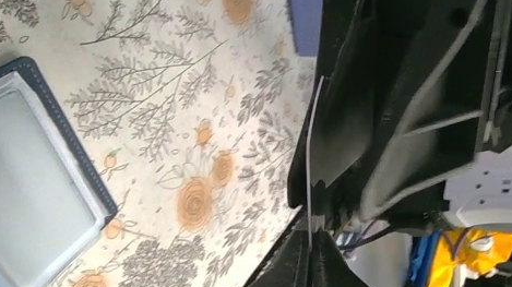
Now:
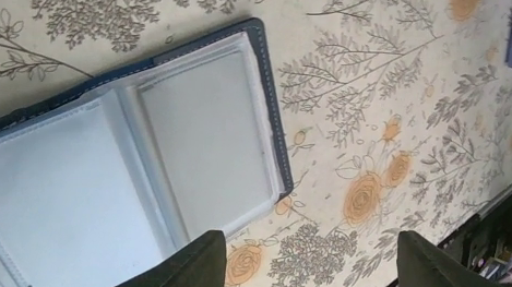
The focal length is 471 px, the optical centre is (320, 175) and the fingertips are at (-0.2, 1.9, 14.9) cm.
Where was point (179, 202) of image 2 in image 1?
out of view
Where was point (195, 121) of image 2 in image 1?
out of view
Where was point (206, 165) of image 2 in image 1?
[12, 207]
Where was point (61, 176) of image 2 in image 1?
out of view
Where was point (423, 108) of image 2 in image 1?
[229, 108]
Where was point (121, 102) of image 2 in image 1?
out of view
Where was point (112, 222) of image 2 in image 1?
out of view
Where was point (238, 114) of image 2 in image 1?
[32, 151]
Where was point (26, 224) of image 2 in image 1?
out of view
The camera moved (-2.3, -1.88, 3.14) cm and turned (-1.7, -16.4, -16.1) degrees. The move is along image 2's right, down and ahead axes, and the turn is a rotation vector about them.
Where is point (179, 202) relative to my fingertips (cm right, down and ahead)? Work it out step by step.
In image 1: out of view, so can't triangulate
Estimated depth: about 21.7 cm
Right of the camera = (x - centre x) * depth / focal length = (179 - 320) * 21.7 / 471 = -6.5 cm
Down from the camera = (y - centre y) * depth / focal length = (202 - 175) * 21.7 / 471 = 1.2 cm
Offset = (right, down, depth) - fingertips = (-6.5, 1.2, 21.7) - (-0.2, 1.9, 14.9) = (-6.3, -0.7, 6.8) cm
Between the fingers? no
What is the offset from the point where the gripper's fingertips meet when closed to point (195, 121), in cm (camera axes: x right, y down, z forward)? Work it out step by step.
In image 1: out of view, so can't triangulate
Estimated depth: about 20.9 cm
Right of the camera = (x - centre x) * depth / focal length = (195 - 320) * 20.9 / 471 = -5.5 cm
Down from the camera = (y - centre y) * depth / focal length = (121 - 175) * 20.9 / 471 = -2.4 cm
Offset = (right, down, depth) - fingertips = (-5.5, -2.4, 20.9) - (-0.2, 1.9, 14.9) = (-5.3, -4.3, 6.0) cm
Between the fingers? no
